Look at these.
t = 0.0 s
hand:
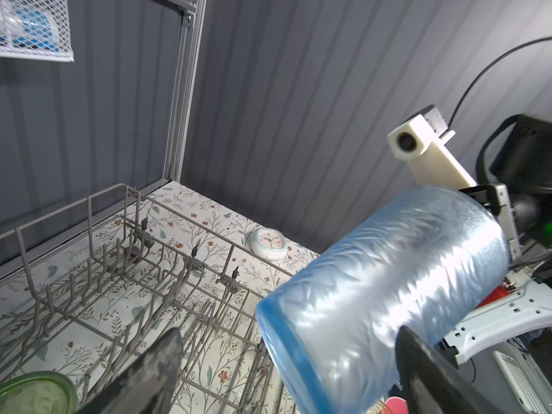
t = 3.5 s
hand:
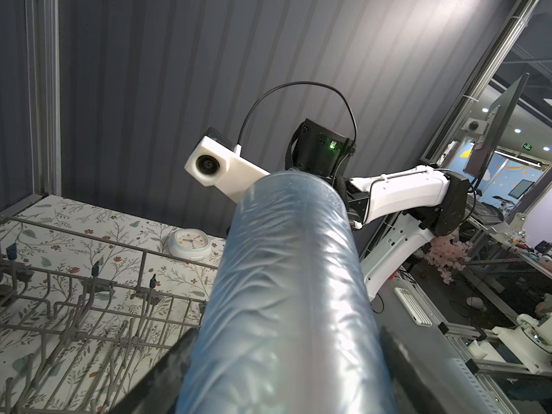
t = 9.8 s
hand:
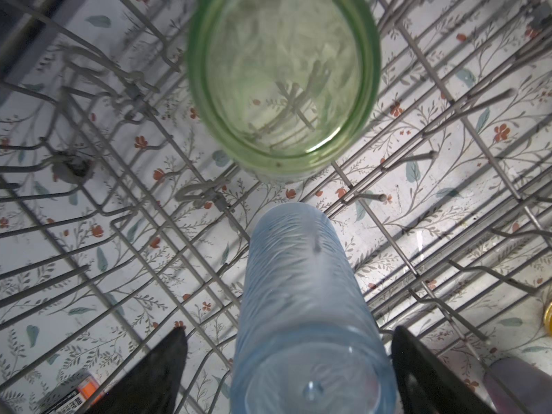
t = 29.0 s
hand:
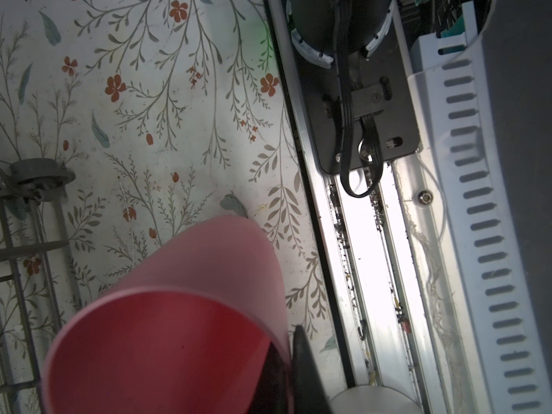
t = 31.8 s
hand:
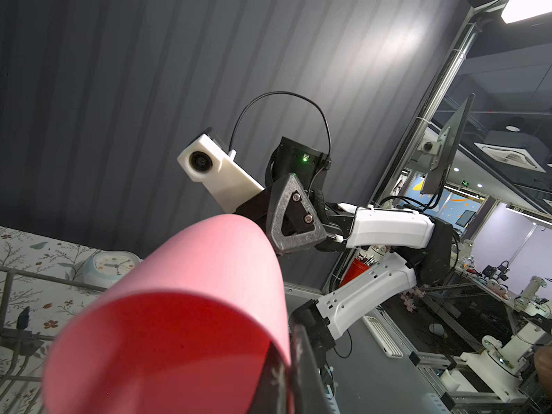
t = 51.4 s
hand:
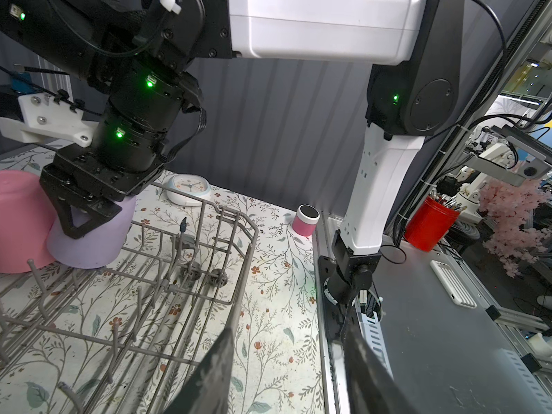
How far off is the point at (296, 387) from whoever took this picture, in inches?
13.3
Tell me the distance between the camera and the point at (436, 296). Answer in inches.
23.2
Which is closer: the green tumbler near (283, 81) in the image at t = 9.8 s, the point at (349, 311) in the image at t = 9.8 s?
green tumbler near (283, 81) in the image at t = 9.8 s
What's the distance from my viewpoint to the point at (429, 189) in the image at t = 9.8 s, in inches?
9.3
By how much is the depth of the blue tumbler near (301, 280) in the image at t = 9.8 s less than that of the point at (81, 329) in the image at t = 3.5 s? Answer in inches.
11.6
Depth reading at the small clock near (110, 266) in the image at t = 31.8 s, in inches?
19.8
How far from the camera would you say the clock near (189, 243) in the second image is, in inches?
24.5
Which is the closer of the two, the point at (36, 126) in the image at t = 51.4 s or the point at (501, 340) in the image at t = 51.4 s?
point at (36, 126) in the image at t = 51.4 s
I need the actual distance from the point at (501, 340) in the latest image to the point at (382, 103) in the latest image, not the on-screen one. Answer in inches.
25.4
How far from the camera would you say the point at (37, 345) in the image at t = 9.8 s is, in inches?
13.1
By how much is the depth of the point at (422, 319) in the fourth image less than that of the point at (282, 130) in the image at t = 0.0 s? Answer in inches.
19.2
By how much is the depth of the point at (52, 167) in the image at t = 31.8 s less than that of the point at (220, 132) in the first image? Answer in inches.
6.6
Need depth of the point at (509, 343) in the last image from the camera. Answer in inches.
21.0
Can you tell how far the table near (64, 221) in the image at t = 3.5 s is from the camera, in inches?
22.6
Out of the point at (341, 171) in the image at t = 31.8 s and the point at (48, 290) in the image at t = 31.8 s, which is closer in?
point at (48, 290) in the image at t = 31.8 s
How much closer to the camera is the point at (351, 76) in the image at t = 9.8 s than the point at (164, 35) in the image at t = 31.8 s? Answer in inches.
16.6
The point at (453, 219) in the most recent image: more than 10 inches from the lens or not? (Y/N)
Y
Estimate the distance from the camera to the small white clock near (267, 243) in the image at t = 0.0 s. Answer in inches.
25.4
